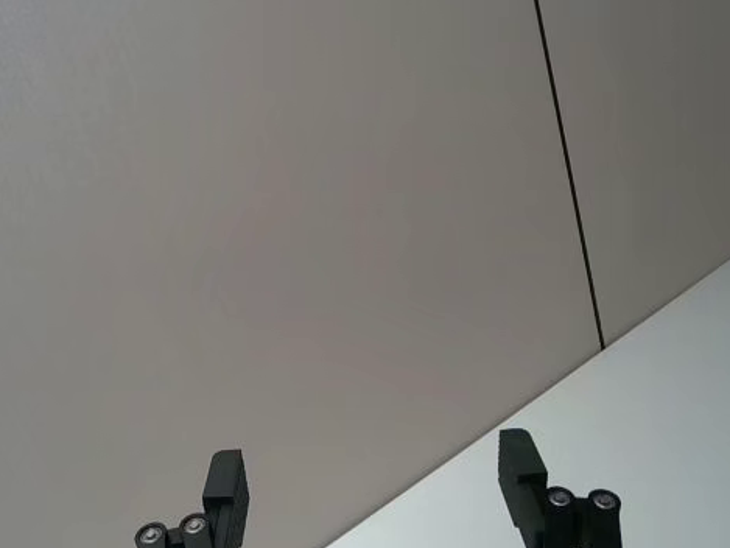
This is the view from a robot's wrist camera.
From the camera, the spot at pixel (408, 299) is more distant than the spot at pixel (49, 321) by 11.3 centimeters.
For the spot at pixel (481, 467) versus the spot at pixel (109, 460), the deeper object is the spot at pixel (481, 467).
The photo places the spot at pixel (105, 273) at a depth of 29.9 centimeters.
